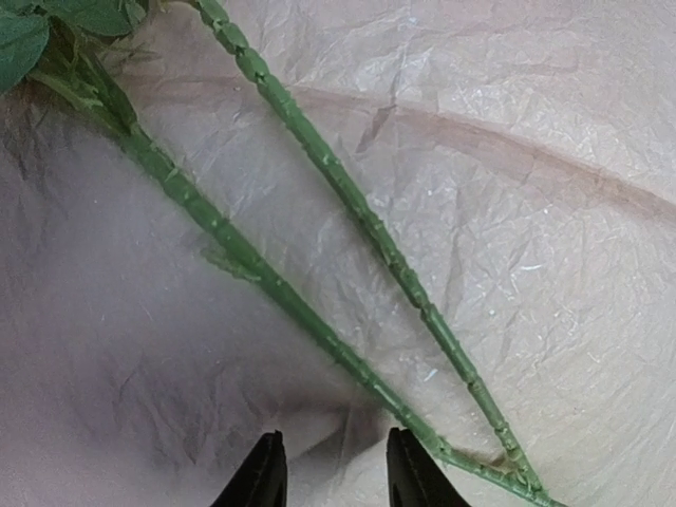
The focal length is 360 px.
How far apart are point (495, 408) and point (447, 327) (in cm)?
3.6

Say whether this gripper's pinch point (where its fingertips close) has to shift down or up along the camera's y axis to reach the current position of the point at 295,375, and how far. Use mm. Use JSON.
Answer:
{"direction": "up", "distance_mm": 20}

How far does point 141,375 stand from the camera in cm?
9.7

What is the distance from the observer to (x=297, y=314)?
9.7 cm

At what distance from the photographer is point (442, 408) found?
101mm

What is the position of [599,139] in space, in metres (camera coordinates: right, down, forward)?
(0.093, -0.040, 0.096)

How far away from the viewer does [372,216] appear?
0.095m

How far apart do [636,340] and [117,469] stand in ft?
0.660

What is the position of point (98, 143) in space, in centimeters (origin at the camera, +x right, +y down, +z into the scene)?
(-6.8, -3.3, 8.9)

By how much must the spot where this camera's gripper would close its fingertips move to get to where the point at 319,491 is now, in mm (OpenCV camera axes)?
(-6, 24, 10)

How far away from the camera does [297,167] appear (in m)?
0.094

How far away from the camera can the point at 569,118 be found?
0.095 m

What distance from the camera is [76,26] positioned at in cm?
7.2

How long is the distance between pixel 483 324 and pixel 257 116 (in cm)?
8.7

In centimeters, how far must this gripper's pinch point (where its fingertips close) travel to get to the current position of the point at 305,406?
1.5

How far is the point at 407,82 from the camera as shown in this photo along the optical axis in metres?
0.093

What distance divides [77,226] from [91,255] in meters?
0.010

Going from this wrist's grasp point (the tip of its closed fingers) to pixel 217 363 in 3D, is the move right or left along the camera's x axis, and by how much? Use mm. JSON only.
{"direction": "left", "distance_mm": 35}

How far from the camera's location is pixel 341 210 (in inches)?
3.74

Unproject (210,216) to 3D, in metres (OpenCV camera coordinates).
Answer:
(-0.032, -0.010, 0.094)

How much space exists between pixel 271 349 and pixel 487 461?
8.5cm

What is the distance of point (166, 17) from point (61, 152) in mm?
53
